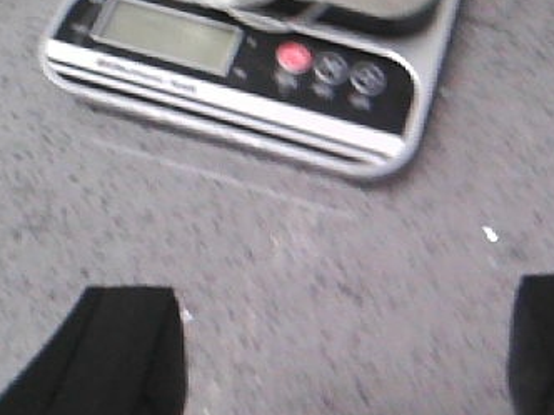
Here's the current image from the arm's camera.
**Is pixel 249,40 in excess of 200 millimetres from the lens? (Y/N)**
Y

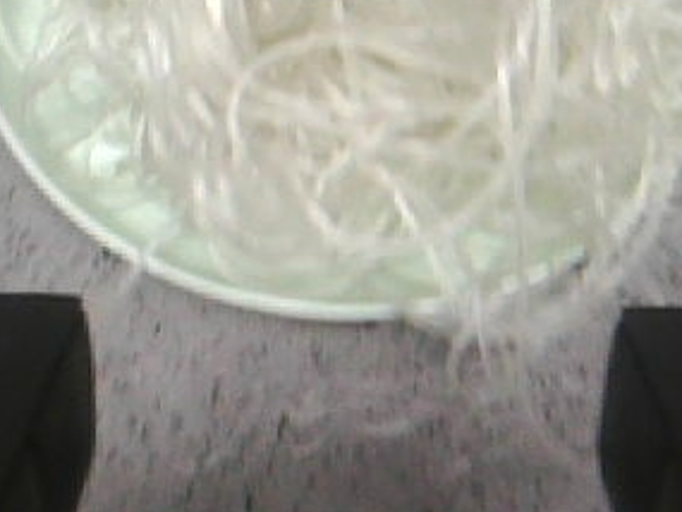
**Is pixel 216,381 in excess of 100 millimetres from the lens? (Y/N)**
Y

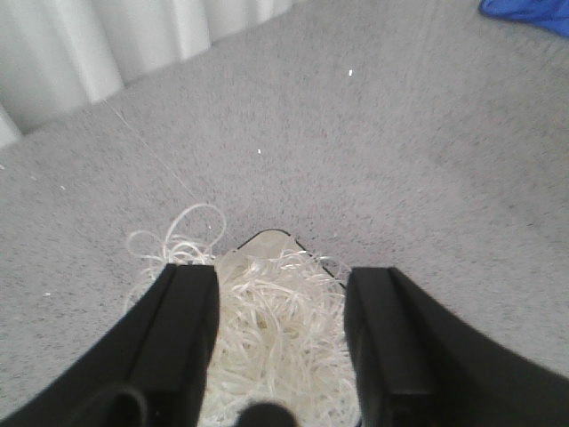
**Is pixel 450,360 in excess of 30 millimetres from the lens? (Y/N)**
Y

